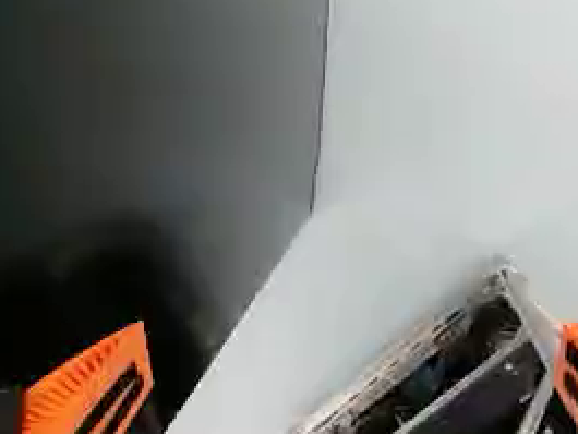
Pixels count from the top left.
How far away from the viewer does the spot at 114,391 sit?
0.169 m.
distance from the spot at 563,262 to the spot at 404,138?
0.338 m.
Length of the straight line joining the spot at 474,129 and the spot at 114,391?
0.753 m.
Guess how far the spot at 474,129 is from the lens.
0.807 m.
